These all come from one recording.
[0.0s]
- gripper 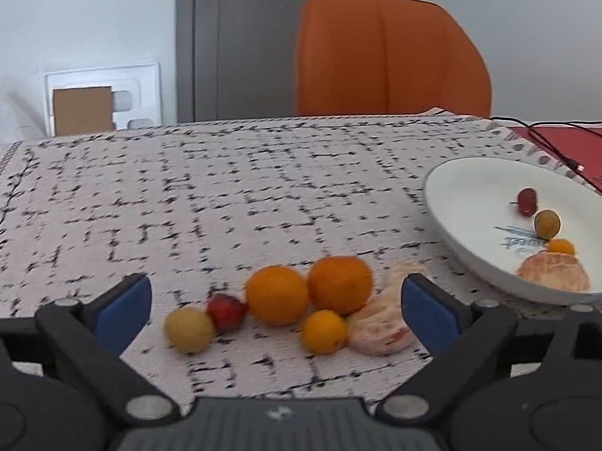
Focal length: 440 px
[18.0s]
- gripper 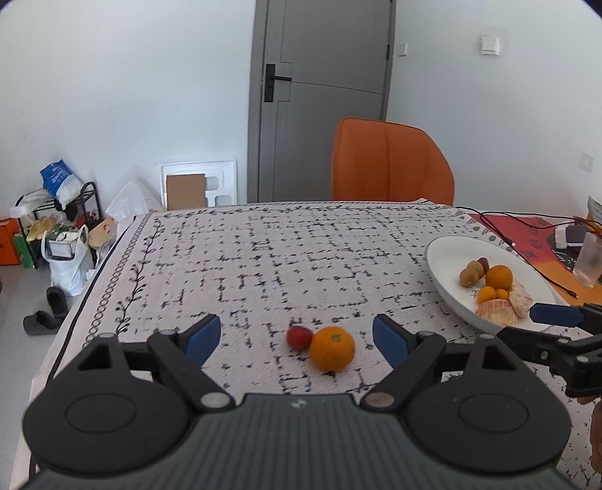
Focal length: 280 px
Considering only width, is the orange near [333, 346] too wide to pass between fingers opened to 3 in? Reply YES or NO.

NO

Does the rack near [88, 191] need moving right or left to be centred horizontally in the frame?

right

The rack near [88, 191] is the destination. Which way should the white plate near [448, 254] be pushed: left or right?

left

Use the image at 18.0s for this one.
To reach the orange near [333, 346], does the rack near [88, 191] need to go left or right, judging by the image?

right

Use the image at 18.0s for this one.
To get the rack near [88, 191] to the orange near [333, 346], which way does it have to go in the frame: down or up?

down

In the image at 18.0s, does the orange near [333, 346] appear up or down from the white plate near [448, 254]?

down

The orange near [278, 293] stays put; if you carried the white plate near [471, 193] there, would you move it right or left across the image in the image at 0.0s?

left

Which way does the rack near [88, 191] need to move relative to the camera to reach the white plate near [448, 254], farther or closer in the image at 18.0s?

closer

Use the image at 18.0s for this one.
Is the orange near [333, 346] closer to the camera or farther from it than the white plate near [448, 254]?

closer

